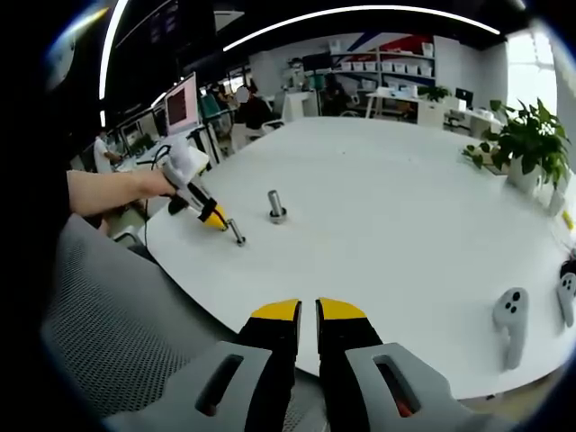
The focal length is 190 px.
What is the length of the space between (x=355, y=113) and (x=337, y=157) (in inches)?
178.07

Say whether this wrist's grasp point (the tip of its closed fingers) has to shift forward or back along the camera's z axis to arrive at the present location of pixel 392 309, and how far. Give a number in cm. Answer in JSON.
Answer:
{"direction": "forward", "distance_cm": 8.8}

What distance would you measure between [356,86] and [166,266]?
233.74 inches

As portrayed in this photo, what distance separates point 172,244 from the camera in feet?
1.256

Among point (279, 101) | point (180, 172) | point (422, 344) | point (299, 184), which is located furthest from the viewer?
point (279, 101)

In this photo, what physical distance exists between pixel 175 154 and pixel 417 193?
516 millimetres

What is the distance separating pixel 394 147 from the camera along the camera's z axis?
0.623 meters

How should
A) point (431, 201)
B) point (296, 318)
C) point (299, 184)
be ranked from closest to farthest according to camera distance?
point (296, 318) < point (431, 201) < point (299, 184)

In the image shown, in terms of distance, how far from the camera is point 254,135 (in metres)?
2.277

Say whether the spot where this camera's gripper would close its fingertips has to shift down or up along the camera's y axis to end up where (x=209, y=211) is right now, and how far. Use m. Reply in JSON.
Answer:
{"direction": "up", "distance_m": 0.061}

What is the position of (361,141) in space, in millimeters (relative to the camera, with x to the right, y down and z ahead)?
(231, -291, 692)

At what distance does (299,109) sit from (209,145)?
2.266 meters

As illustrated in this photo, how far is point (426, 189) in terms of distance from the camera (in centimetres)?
40.5

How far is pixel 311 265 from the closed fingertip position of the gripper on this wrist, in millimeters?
172

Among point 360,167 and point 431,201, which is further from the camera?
point 360,167

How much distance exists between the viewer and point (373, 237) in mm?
321

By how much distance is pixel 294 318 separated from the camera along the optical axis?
0.086m

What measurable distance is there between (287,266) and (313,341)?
0.130 metres

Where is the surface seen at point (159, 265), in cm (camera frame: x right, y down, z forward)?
(-33.7, 12.0, 34.1)

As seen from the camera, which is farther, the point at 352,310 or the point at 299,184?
the point at 299,184

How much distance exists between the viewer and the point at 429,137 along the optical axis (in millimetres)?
705

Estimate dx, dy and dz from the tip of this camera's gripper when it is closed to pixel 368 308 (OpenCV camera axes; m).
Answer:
(0.078, 0.072, 0.098)

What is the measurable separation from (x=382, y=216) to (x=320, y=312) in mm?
309

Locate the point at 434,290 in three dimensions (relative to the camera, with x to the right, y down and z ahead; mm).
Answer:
(196, 113, 218)

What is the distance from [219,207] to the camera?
0.394 m

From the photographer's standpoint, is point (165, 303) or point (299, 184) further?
point (299, 184)

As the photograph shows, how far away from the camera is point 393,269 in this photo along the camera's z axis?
26.4 cm
